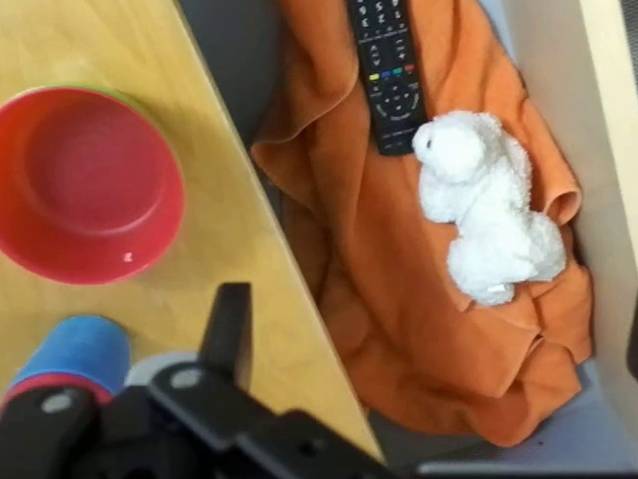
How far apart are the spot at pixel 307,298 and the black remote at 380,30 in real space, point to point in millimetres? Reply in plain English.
The estimated distance from the black remote at 380,30 to the spot at pixel 307,298 is 256 millimetres.
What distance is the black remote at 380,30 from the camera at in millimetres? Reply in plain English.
The z-distance from the camera to the black remote at 380,30 is 606 millimetres.
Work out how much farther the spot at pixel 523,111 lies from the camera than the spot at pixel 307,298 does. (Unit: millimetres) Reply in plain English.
The depth offset of the spot at pixel 523,111 relative to the spot at pixel 307,298 is 170 millimetres.
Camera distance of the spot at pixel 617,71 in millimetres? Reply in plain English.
The photo places the spot at pixel 617,71 at a depth of 499 millimetres.
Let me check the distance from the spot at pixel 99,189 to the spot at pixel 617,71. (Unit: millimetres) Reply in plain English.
The spot at pixel 617,71 lies at a distance from the spot at pixel 99,189 of about 363 millimetres.
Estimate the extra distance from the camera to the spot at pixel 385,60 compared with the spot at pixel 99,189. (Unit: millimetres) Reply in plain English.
The range offset of the spot at pixel 385,60 beyond the spot at pixel 99,189 is 177 millimetres.
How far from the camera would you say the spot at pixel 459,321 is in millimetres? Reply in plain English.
The spot at pixel 459,321 appears at a camera distance of 716 millimetres.
